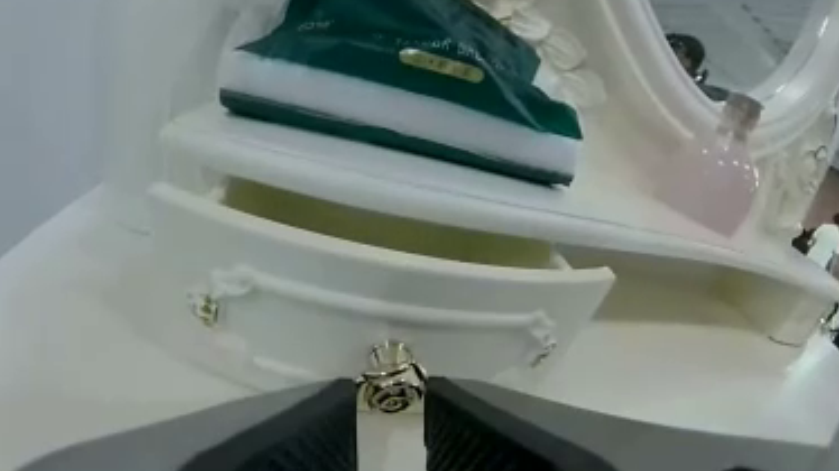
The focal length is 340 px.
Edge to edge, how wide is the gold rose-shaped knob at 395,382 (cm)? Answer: ~2.1 cm
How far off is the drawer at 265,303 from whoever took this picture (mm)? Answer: ~104 mm
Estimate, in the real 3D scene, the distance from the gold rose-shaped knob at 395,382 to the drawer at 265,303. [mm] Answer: ~50 mm
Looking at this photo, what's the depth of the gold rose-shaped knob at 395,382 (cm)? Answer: ~10.5 cm
